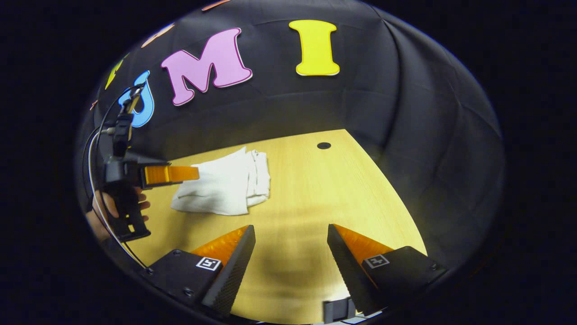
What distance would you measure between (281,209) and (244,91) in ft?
1.60

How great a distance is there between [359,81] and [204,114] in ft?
2.25

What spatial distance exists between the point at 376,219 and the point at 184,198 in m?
0.60

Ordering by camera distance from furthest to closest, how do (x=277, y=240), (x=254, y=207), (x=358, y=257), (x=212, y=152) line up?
(x=212, y=152) → (x=254, y=207) → (x=277, y=240) → (x=358, y=257)

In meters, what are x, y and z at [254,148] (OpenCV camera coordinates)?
(-0.159, -0.091, 0.629)

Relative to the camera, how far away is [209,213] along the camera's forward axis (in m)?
0.36

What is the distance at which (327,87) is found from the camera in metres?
0.49

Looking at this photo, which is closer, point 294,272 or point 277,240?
point 294,272

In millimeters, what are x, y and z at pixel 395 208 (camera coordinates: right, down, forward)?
(261, 119, 269)

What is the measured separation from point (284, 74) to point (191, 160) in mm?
652

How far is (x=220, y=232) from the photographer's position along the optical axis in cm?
30.5

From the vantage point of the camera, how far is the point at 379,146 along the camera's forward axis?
66.8cm

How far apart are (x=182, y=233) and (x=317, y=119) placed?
718 millimetres

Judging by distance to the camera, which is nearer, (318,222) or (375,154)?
(318,222)

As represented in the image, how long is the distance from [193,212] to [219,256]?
40.0cm

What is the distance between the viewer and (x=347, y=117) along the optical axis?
1.973 ft

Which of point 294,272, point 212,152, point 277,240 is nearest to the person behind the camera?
point 294,272

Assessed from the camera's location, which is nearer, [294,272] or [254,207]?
[294,272]

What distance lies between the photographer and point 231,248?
0.301 feet

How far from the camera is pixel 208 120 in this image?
0.54 meters

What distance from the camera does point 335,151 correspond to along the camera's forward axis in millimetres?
513

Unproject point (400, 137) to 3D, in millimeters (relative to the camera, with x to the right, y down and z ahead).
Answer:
(527, -151, 520)

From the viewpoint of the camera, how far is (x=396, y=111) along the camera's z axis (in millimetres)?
495
